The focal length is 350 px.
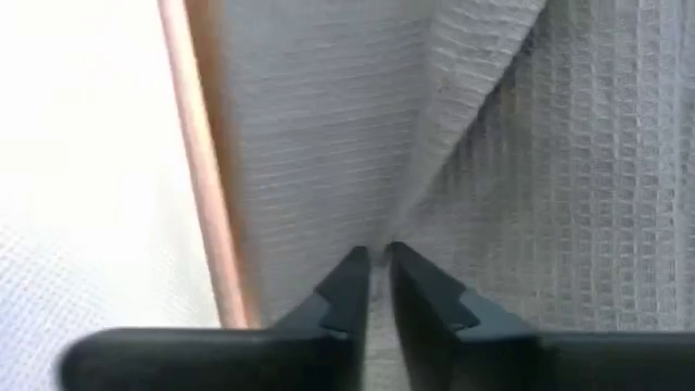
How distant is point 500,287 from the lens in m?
0.116

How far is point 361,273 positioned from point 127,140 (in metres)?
0.099

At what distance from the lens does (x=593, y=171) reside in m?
0.105

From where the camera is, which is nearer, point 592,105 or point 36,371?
point 592,105

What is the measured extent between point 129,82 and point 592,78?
149 millimetres

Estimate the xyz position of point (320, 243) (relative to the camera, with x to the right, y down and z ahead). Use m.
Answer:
(-0.011, 0.016, 0.126)

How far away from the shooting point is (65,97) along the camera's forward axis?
12.4 cm

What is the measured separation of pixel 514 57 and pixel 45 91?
160 millimetres

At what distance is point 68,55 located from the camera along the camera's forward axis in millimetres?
121

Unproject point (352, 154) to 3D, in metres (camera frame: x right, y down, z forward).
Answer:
(0.001, -0.015, 0.118)

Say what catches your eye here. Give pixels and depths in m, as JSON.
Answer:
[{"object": "towel", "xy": [382, 230], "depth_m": 0.123}]

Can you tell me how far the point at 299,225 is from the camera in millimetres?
125

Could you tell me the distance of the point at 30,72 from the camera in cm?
12.3

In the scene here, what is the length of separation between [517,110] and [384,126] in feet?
0.137

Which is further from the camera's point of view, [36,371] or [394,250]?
[36,371]

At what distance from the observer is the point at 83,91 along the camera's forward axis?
0.123 metres

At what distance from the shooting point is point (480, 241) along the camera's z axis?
11.7cm
